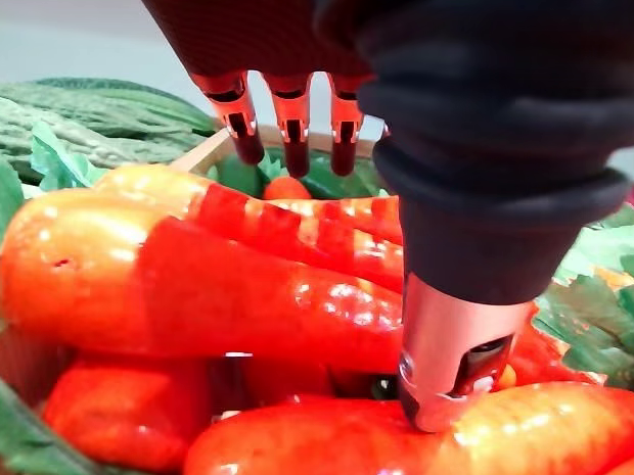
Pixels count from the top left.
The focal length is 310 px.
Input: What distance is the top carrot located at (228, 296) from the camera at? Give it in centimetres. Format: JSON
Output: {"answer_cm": 10.8}
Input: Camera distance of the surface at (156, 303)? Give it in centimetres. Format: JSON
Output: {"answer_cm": 10.5}
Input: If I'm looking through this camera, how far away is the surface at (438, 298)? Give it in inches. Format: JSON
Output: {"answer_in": 2.6}
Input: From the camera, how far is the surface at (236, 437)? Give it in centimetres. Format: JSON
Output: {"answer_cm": 9.4}
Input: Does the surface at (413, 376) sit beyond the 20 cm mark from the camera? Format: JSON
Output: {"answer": false}
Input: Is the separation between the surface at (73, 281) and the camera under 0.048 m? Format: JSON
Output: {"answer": false}
